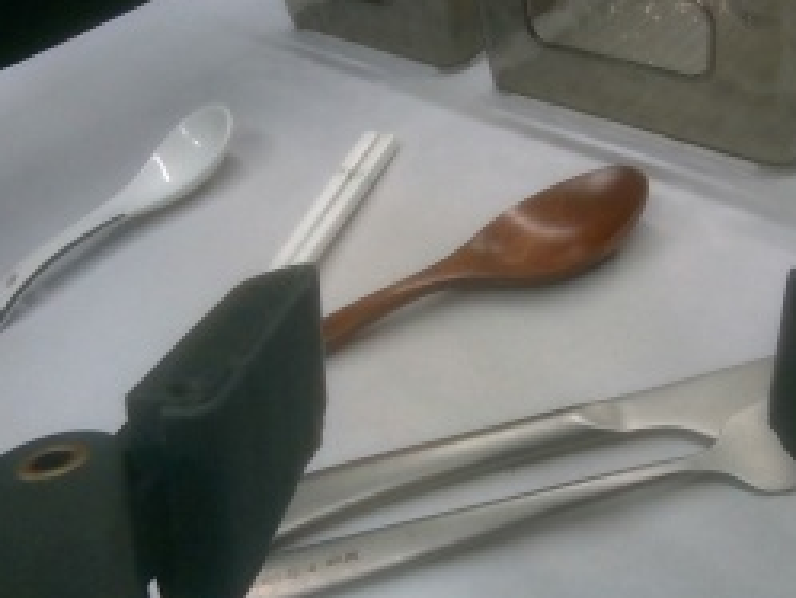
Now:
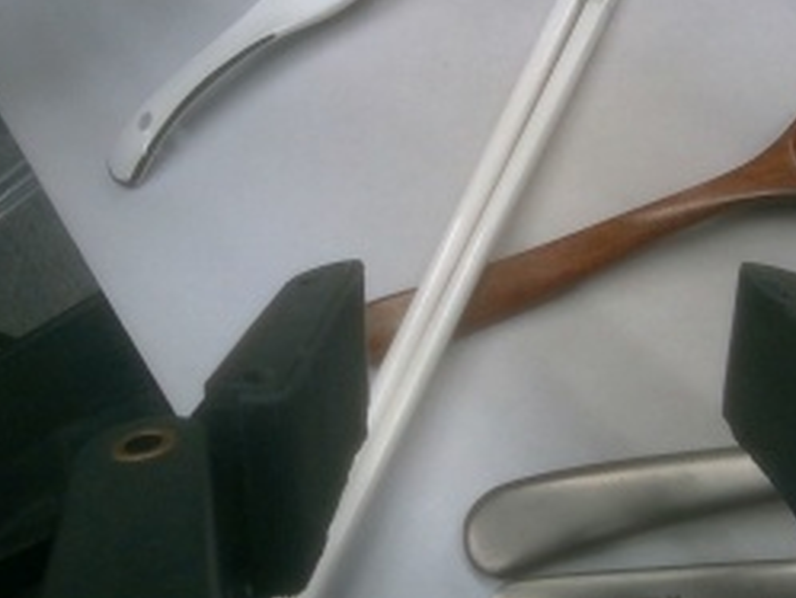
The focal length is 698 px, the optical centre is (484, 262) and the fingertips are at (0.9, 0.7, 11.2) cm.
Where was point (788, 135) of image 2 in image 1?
[472, 241]
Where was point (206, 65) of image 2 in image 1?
[67, 237]
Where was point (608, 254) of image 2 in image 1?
[349, 330]
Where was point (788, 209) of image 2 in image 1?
[471, 292]
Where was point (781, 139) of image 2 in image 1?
[467, 243]
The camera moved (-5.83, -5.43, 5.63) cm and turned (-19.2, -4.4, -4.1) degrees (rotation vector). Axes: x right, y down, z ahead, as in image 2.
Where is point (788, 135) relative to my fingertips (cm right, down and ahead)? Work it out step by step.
Same point in image 1: (472, 241)
Lens distortion: small
Without the rotation = (472, 241) rotated by (19.2, 4.4, 4.1) degrees = (538, -4)
Parallax in x = 538 - 788 = -250 px
Pixels from centre = 538 - 484 = 54 px
Depth = (focal length * move right - pixels from centre * move ahead) / parallax = (698 * (-5.83) - 54 * 5.63) / (-250) = (-4069.34 - 304.02) / (-250) = -4373.36 / (-250) = 17.5 cm
Right of the camera = (x - centre x) * depth / focal length = (788 - 484) * 17.5 / 698 = 7.6 cm
Down from the camera = (y - centre y) * depth / focal length = (135 - 262) * 17.5 / 698 = -3.2 cm
Offset = (right, down, depth) - fingertips = (7.6, -3.2, 17.5) - (0.9, 0.7, 11.2) = (6.7, -3.9, 6.3) cm
Between the fingers? no
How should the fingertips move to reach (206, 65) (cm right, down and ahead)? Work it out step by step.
Same point in image 1: (67, 237)
Lens distortion: small
Without the rotation = (67, 237) rotated by (19.2, 4.4, 4.1) degrees = (120, -33)
Parallax in y = -33 - 65 = -98 px
Pixels from centre = -33 - 262 = -295 px
Depth = (focal length * move down - pixels from centre * move ahead) / parallax = (698 * (-5.43) - (-295) * 5.63) / (-98) = (-3790.14 - (-1660.85)) / (-98) = -2129.29 / (-98) = 21.7 cm
Right of the camera = (x - centre x) * depth / focal length = (206 - 484) * 21.7 / 698 = -8.6 cm
Down from the camera = (y - centre y) * depth / focal length = (65 - 262) * 21.7 / 698 = -6.1 cm
Offset = (right, down, depth) - fingertips = (-8.6, -6.1, 21.7) - (0.9, 0.7, 11.2) = (-9.5, -6.8, 10.5) cm
Between the fingers? no
